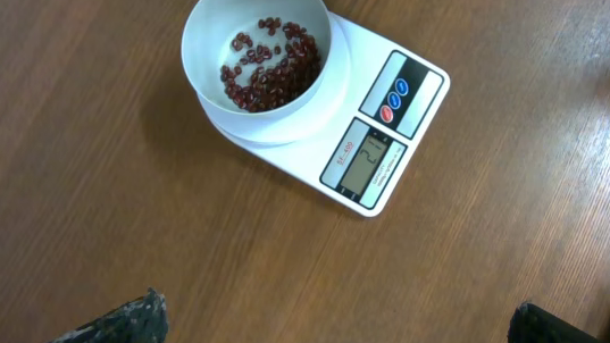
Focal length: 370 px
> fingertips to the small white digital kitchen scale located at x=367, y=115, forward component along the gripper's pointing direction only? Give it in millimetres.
Only counting the approach direction, the small white digital kitchen scale located at x=367, y=115 is forward of the fingertip plane by 262 millimeters.
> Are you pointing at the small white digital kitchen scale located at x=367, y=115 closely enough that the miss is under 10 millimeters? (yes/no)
no
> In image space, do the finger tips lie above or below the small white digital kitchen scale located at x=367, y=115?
In the 2D image, the finger tips are below the small white digital kitchen scale located at x=367, y=115.
